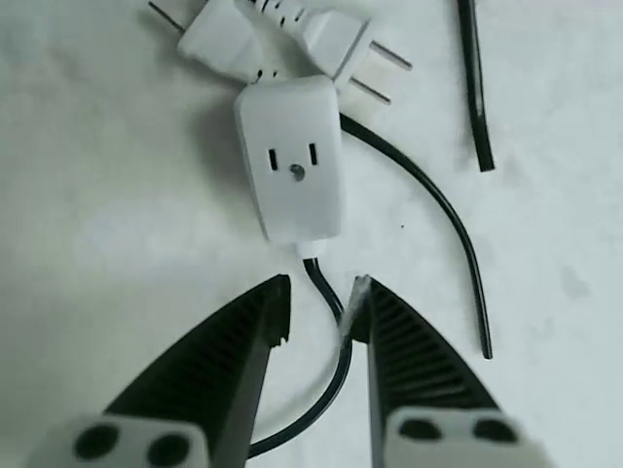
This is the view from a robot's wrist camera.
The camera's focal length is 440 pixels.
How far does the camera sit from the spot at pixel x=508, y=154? 6.3 in.
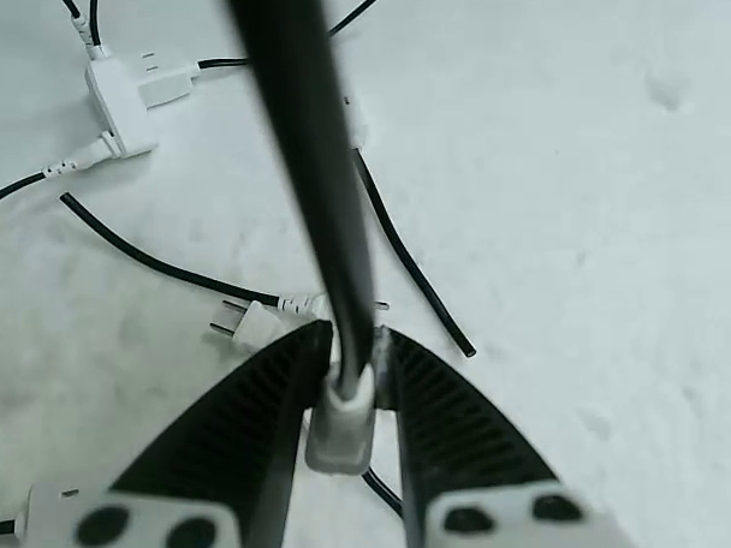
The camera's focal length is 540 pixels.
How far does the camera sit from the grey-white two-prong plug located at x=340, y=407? 4.7 in.
